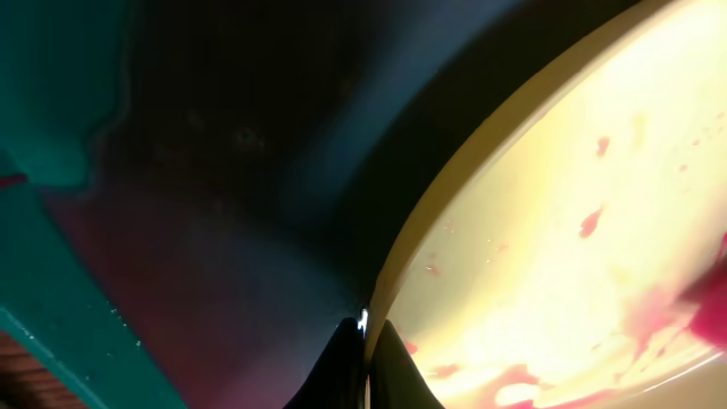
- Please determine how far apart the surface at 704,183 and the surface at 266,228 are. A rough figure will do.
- 117 millimeters
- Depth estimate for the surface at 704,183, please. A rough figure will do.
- 97 millimeters
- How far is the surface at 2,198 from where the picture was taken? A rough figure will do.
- 80 millimeters
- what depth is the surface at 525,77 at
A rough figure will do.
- 78 millimeters
